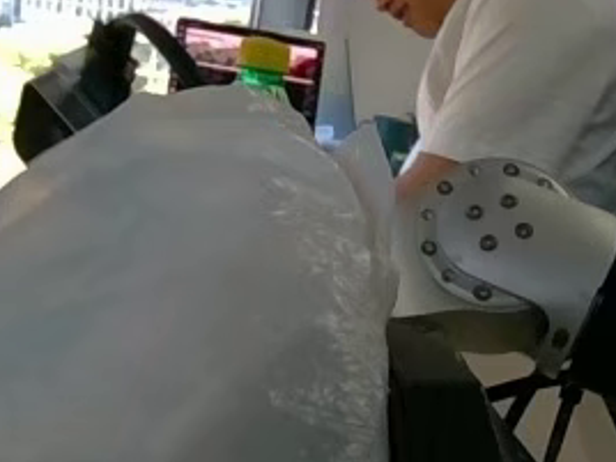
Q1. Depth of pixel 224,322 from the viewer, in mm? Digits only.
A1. 84

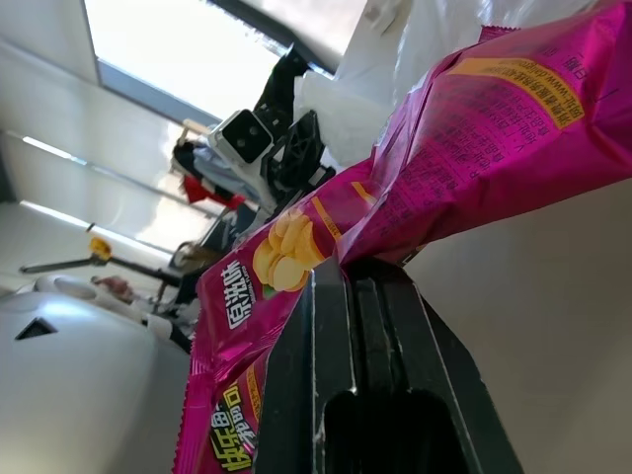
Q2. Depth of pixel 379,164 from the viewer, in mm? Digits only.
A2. 127

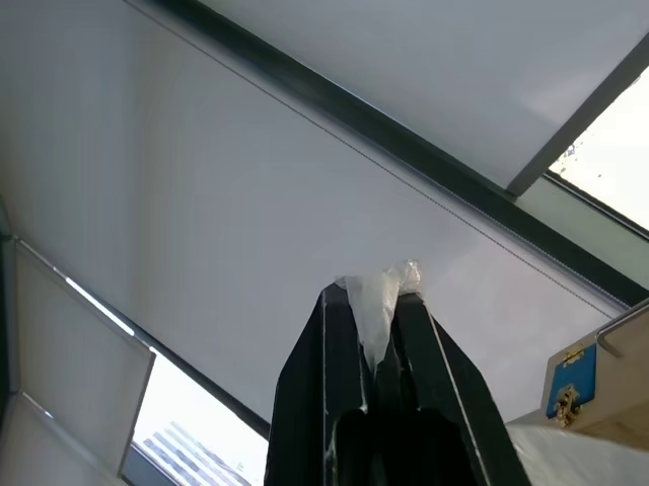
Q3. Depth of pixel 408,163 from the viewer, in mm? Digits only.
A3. 708

